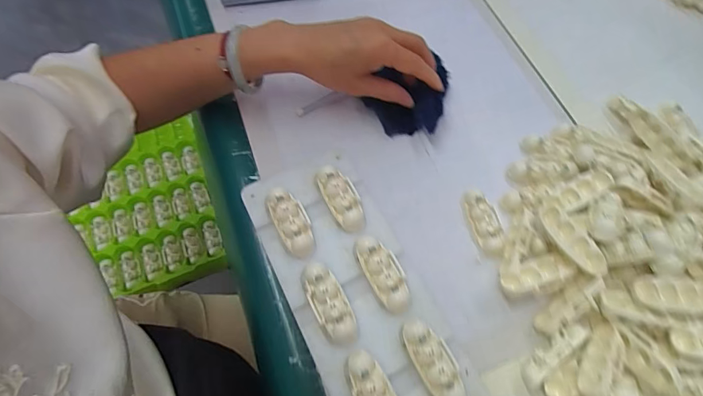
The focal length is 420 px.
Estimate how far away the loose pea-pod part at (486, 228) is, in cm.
37.3
